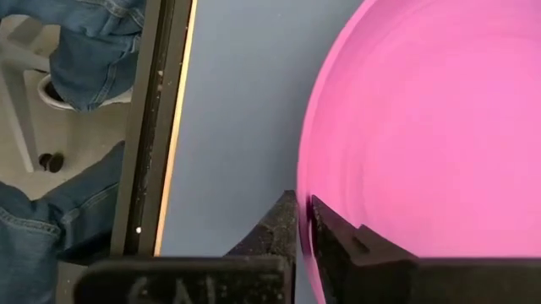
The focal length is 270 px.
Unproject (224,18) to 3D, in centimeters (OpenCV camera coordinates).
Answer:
(-2.0, -5.8, 11.6)

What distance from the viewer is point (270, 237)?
0.067m

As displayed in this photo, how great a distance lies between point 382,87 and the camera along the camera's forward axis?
0.393ft

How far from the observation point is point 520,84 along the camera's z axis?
0.402 ft

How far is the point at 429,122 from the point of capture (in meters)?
0.125

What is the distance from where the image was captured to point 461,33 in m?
0.119

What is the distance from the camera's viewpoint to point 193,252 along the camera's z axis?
120 mm

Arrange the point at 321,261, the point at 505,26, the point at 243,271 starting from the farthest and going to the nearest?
the point at 505,26, the point at 321,261, the point at 243,271

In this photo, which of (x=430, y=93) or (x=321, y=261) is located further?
(x=430, y=93)

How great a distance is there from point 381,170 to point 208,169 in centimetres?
7.8

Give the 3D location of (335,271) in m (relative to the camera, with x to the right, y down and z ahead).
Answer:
(0.016, 0.030, 0.069)

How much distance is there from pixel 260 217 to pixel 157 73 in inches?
3.04

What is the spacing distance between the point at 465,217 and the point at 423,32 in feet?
0.287

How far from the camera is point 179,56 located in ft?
0.384

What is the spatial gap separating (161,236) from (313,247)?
6.8 cm

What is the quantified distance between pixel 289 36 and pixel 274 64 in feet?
0.045

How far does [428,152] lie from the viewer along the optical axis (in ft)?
0.415

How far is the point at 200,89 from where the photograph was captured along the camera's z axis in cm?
11.8

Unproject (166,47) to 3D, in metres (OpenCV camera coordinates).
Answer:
(-0.045, -0.046, 0.118)

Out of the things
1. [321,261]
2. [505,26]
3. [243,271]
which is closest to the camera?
[243,271]

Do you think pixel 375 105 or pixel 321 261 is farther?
pixel 375 105

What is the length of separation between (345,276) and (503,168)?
114 mm

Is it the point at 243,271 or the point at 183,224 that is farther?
the point at 183,224
